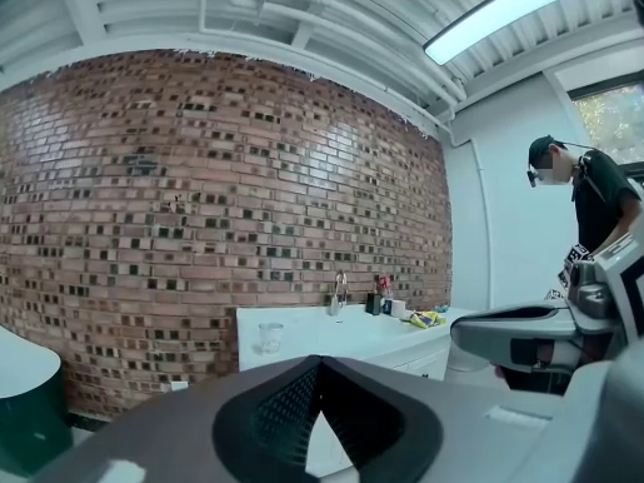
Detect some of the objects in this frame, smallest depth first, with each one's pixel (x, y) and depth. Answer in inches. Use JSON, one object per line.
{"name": "clear plastic cup", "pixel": [270, 333], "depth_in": 20.5}
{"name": "yellow cleaning cloth", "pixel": [422, 319], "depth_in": 33.5}
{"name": "silver faucet", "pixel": [339, 299], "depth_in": 42.3}

